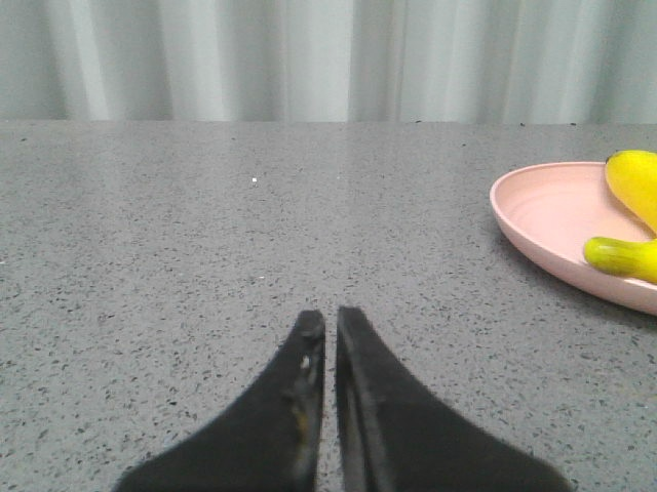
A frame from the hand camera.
Would a small move of the gripper to the camera's right take it farther from the banana located at (630, 169)?
no
Taking rightward in the camera view as positive, is the sideways position of the banana located at (630, 169) minus that of the gripper negative or positive?
positive
